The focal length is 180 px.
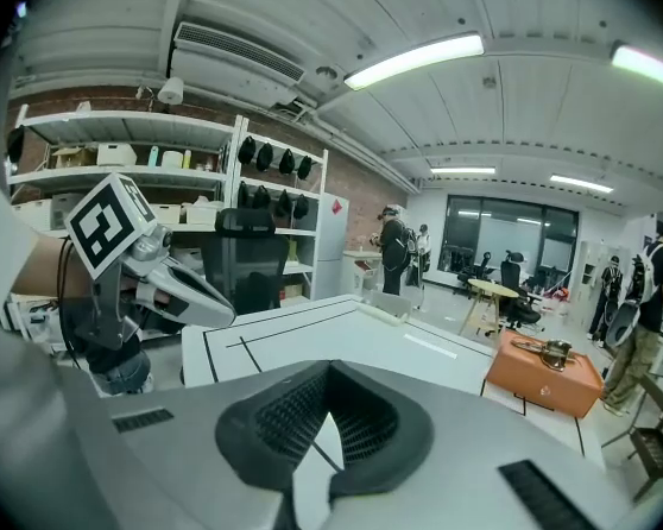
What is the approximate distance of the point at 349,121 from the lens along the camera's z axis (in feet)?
8.380

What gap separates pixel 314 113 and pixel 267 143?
3.489ft

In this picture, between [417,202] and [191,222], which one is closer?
[191,222]

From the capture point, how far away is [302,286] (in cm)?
236.8

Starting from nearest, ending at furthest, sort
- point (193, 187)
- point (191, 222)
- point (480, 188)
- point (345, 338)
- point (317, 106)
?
1. point (345, 338)
2. point (191, 222)
3. point (193, 187)
4. point (317, 106)
5. point (480, 188)

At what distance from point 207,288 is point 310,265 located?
2.004 meters

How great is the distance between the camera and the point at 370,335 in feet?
1.416

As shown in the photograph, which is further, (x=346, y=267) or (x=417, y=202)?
(x=417, y=202)

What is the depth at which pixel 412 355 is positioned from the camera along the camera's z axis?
353mm

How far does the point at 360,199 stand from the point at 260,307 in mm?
3160

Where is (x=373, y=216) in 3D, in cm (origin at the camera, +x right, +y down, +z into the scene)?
(95.3, -109.7, 394.8)

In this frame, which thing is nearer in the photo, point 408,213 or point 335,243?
point 335,243

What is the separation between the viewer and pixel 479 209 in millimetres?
3850

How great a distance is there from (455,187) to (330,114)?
386.1cm

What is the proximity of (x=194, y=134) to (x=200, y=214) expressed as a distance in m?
0.789

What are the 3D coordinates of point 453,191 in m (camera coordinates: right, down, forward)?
(3.366, -2.060, 4.242)

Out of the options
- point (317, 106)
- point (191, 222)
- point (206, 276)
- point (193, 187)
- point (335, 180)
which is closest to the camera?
point (206, 276)

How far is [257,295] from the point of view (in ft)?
3.312

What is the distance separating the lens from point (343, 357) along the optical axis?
0.342m

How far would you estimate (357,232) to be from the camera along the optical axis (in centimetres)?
361.7

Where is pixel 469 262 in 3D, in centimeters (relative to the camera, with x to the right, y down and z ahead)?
(370.1, -10.9, 409.7)

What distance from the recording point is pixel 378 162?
322.1 cm

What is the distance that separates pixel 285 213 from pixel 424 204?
4647 mm
